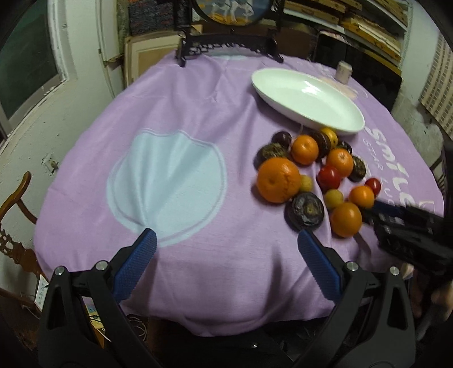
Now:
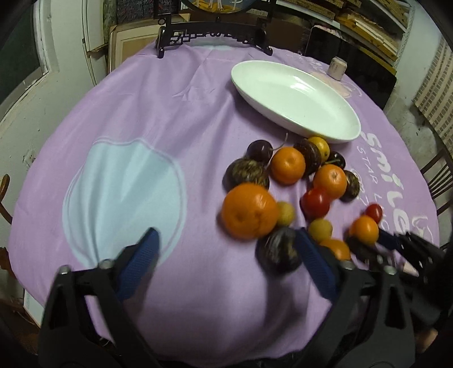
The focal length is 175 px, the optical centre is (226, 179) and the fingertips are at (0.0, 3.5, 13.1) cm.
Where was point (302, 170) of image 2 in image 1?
[316, 152]
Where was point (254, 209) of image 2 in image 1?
[284, 172]
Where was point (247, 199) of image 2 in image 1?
[277, 165]
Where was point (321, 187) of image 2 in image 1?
[332, 165]
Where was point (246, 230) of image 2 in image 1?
[277, 191]
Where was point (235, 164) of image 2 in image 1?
[264, 148]
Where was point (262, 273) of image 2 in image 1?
[291, 230]
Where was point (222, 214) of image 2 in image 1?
[256, 184]
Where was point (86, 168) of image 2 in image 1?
[133, 152]
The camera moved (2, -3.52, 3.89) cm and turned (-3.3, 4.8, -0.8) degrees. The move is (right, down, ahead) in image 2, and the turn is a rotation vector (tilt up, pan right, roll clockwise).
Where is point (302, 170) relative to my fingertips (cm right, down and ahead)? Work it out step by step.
Same point in image 1: (316, 152)
Lens distortion: too large to triangulate
Estimated depth ≈ 17.1 cm
Right of the camera ≈ 8.0 cm
Down from the camera ≈ -0.9 cm
Offset = (right, down, depth) - fingertips = (8.0, -0.9, 17.1) - (0.0, 3.5, 13.1) = (8.0, -4.4, 4.0) cm
Between the fingers? no
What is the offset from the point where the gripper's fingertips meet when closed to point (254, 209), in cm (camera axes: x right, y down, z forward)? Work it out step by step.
Same point in image 1: (284, 172)
Lens distortion: small
Corrected for the turn = (284, 172) rotated by (3.3, -4.8, 0.8) degrees = (268, 163)
Disparity in y = 163 - 209 = -46 px
Pixels from centre = 163 - 179 = -16 px
Depth = (focal length · move down - pixels from centre · move ahead) / disparity = (175 · (-3.52) - (-16) · 3.89) / (-46) = (-616 - (-62.24)) / (-46) = -553.76 / (-46) = 12.0 cm
Right of the camera = (x - centre x) · depth / focal length = (254 - 226) · 12.0 / 175 = 1.9 cm
Down from the camera = (y - centre y) · depth / focal length = (209 - 179) · 12.0 / 175 = 2.1 cm
Offset = (right, down, depth) - fingertips = (1.9, 2.1, 12.0) - (0.0, 3.5, 13.1) = (1.9, -1.4, -1.1) cm
Between the fingers? maybe
